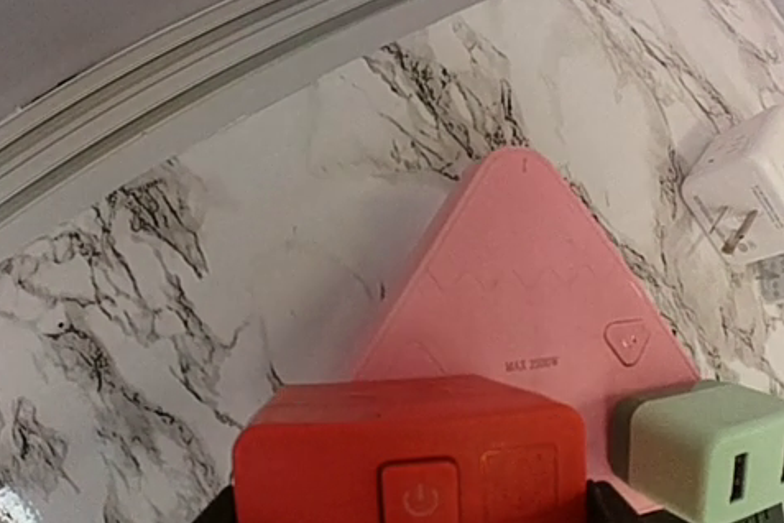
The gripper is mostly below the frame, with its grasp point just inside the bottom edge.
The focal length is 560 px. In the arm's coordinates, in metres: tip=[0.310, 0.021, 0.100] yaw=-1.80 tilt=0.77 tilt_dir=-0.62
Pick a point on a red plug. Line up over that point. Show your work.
Red plug: at (411, 481)
Spot straight below the gripper: (418, 517)
Gap right in the image ≈ -0.008 m
Gap up in the image ≈ 0.011 m
Image right, in the arm's axes = (cos(yaw), sin(yaw)) = (cos(-1.80), sin(-1.80)) = (-0.227, -0.974)
Image up, in the arm's axes = (-sin(yaw), cos(yaw)) = (0.974, -0.227)
Move = gap right * image right + gap up * image up = -0.008 * (-0.227, -0.974) + 0.011 * (0.974, -0.227) = (0.013, 0.005) m
Goal = tip + move = (0.310, 0.021) + (0.013, 0.005) = (0.323, 0.026) m
Length of the move = sqrt(0.013^2 + 0.005^2) = 0.014 m
Lined up before the move (within 0.02 m)? 0.014 < 0.02, so yes
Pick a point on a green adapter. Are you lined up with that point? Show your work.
Green adapter: at (715, 456)
Spot straight below the gripper: (418, 517)
Gap right in the image ≈ 0.067 m
Gap up in the image ≈ 0.004 m
Image right, in the arm's axes = (cos(yaw), sin(yaw)) = (cos(-1.80), sin(-1.80)) = (-0.227, -0.974)
Image up, in the arm's axes = (-sin(yaw), cos(yaw)) = (0.974, -0.227)
Move = gap right * image right + gap up * image up = 0.067 * (-0.227, -0.974) + 0.004 * (0.974, -0.227) = (-0.011, -0.066) m
Goal = tip + move = (0.310, 0.021) + (-0.011, -0.066) = (0.299, -0.045) m
Length of the move = sqrt((-0.011)^2 + (-0.066)^2) = 0.067 m
Lined up (within 0.02 m)? 0.067 >= 0.02, so no
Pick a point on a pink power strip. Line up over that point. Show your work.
Pink power strip: at (518, 275)
Spot straight below the gripper: (418, 517)
Gap right in the image ≈ 0.040 m
Gap up in the image ≈ 0.053 m
Image right, in the arm's axes = (cos(yaw), sin(yaw)) = (cos(-1.80), sin(-1.80)) = (-0.227, -0.974)
Image up, in the arm's axes = (-sin(yaw), cos(yaw)) = (0.974, -0.227)
Move = gap right * image right + gap up * image up = 0.040 * (-0.227, -0.974) + 0.053 * (0.974, -0.227) = (0.043, -0.051) m
Goal = tip + move = (0.310, 0.021) + (0.043, -0.051) = (0.353, -0.030) m
Length of the move = sqrt(0.043^2 + (-0.051)^2) = 0.067 m
Lined up before the move (within 0.02 m)? 0.067 >= 0.02, so no
